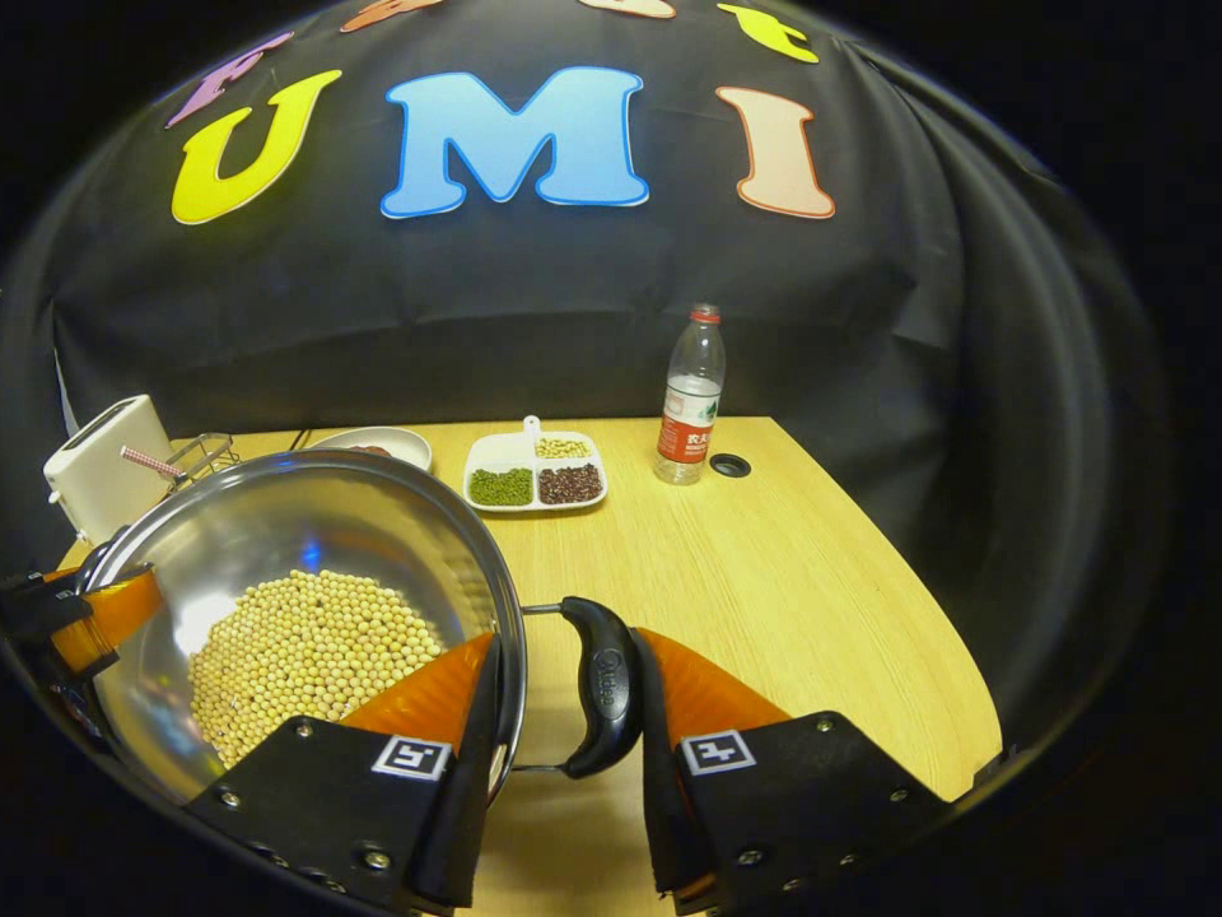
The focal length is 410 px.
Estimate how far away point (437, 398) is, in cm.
56.6
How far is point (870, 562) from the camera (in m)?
0.33
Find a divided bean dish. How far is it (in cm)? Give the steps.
Position in the image: (533, 469)
Opposite edges: (465, 464), (602, 464)
Apparent span = 602 - 465 = 137 px
Real span ≈ 16.3 cm
Depth = focal length · real span / apparent span = 410 · 16.3 / 137 = 48.8 cm
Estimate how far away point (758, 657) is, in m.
0.26
